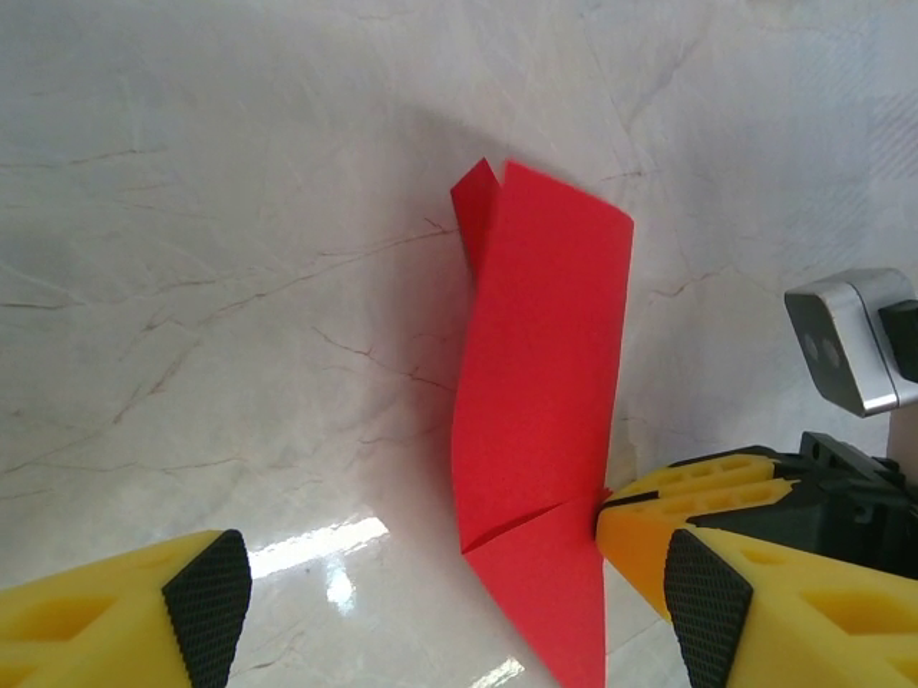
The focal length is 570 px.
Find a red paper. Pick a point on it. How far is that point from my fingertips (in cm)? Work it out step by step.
Where the fingertips would meet: at (455, 558), depth: about 9.3 cm
Red paper: at (542, 347), depth: about 17.4 cm
Ahead = object depth - fingertip depth = 17.4 - 9.3 = 8.1 cm
Right of the fingertips: about 2.8 cm
Down from the fingertips: about -3.5 cm
Total distance = sqrt(ahead^2 + right^2 + down^2) = sqrt(8.1^2 + 2.8^2 + (-3.5)^2) = 9.3 cm
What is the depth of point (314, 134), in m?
0.127
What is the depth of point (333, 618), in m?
0.140
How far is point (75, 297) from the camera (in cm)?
10.0
